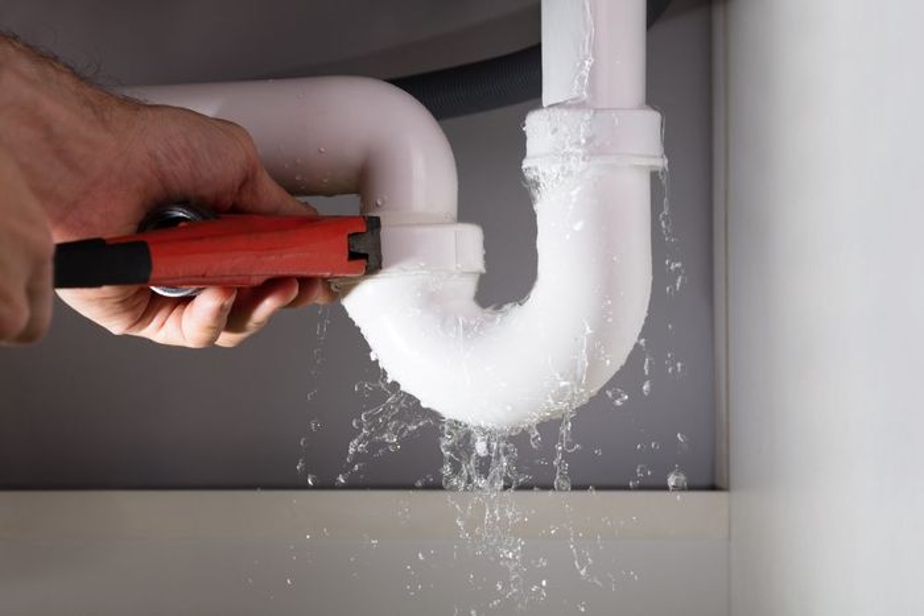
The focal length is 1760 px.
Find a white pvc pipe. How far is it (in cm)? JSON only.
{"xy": [337, 140], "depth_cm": 71.7}
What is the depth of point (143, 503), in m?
0.912
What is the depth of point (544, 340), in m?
0.681
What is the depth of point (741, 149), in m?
0.854
